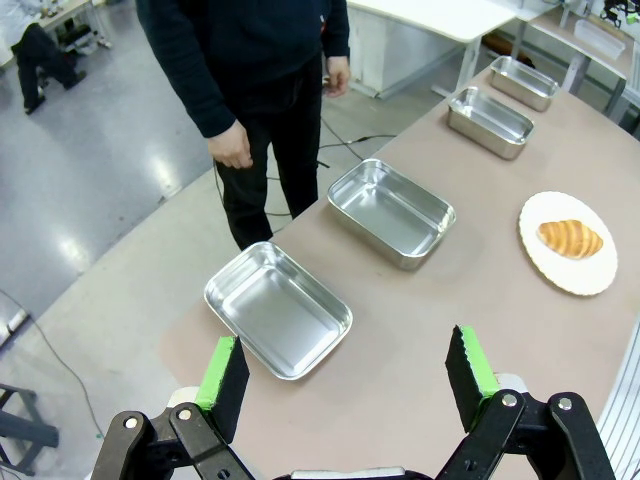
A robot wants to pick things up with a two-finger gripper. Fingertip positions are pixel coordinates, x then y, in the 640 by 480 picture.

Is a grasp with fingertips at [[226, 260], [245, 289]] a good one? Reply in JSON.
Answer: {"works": true}

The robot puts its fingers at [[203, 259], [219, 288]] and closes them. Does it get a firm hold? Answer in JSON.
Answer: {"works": false, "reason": "finger_hits_object"}

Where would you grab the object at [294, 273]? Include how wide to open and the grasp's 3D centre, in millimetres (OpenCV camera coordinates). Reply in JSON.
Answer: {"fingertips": [[234, 350], [256, 329]], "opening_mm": 42, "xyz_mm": [-102, 128, 474]}

